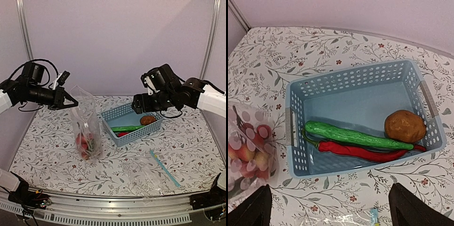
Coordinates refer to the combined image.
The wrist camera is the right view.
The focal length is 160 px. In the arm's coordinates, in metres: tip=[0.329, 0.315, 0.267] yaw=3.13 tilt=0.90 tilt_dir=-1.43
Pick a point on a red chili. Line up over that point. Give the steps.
Red chili: pixel (365, 153)
Where the gripper would land: (352, 185)
Error right in the image: about 0.030 m
Error up in the image: about 0.065 m
Image right, in the arm's axes = (cos(yaw), sin(yaw)) = (cos(3.13), sin(3.13)) = (-1.000, 0.012)
Image up, in the arm's axes = (-sin(yaw), cos(yaw)) = (-0.012, -1.000)
Move = error right * image right + error up * image up = 0.030 * (-1.000, 0.012) + 0.065 * (-0.012, -1.000) = (-0.031, -0.065) m
Target = tip + move = (0.329, 0.315) + (-0.031, -0.065) = (0.298, 0.250) m
Distance to move = sqrt((-0.031)^2 + (-0.065)^2) = 0.072 m
Lined up to begin with (within 0.02 m)? 0.072 >= 0.02, so no
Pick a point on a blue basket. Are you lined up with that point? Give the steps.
Blue basket: pixel (355, 77)
Where the gripper would land: (352, 185)
Error right in the image: about 0.027 m
Error up in the image: about 0.230 m
Image right, in the arm's axes = (cos(yaw), sin(yaw)) = (cos(3.13), sin(3.13)) = (-1.000, 0.012)
Image up, in the arm's axes = (-sin(yaw), cos(yaw)) = (-0.012, -1.000)
Move = error right * image right + error up * image up = 0.027 * (-1.000, 0.012) + 0.230 * (-0.012, -1.000) = (-0.030, -0.230) m
Target = tip + move = (0.329, 0.315) + (-0.030, -0.230) = (0.299, 0.085) m
Distance to move = sqrt((-0.030)^2 + (-0.230)^2) = 0.232 m
Lined up (within 0.02 m)? 0.232 >= 0.02, so no
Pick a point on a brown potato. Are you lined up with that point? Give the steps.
Brown potato: pixel (405, 126)
Where the gripper would land: (352, 185)
Error right in the image: about 0.115 m
Error up in the image: about 0.102 m
Image right, in the arm's axes = (cos(yaw), sin(yaw)) = (cos(3.13), sin(3.13)) = (-1.000, 0.012)
Image up, in the arm's axes = (-sin(yaw), cos(yaw)) = (-0.012, -1.000)
Move = error right * image right + error up * image up = 0.115 * (-1.000, 0.012) + 0.102 * (-0.012, -1.000) = (-0.116, -0.101) m
Target = tip + move = (0.329, 0.315) + (-0.116, -0.101) = (0.213, 0.214) m
Distance to move = sqrt((-0.116)^2 + (-0.101)^2) = 0.154 m
Lined up (within 0.02 m)? 0.154 >= 0.02, so no
